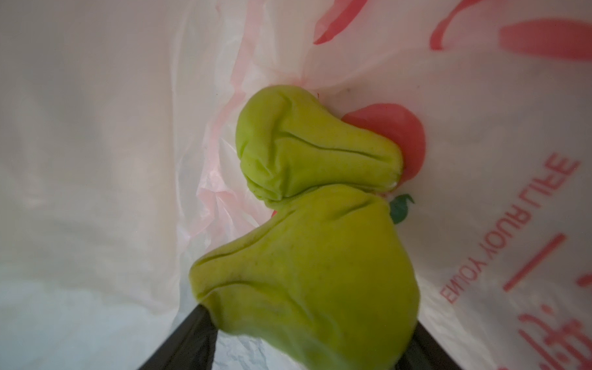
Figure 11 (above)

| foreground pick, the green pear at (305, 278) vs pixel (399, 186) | green pear at (305, 278) |
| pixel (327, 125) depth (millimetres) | 94 |
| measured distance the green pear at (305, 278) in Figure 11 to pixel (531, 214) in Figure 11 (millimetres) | 72 |
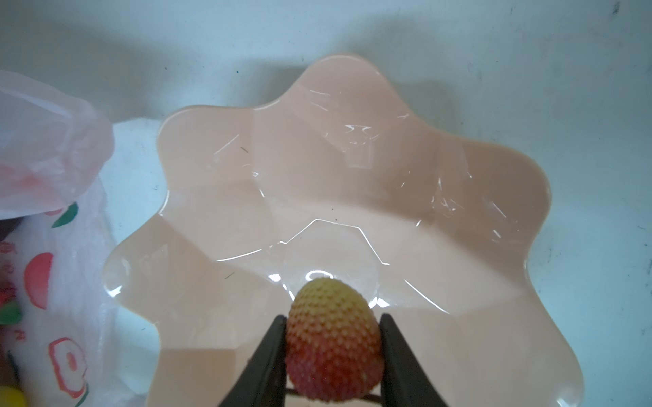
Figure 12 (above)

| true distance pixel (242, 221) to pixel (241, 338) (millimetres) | 88 |
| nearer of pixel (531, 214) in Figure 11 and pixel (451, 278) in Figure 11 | pixel (531, 214) in Figure 11 |
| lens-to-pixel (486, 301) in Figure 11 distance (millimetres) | 83 |
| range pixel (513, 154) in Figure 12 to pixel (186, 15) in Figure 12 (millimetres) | 244 |
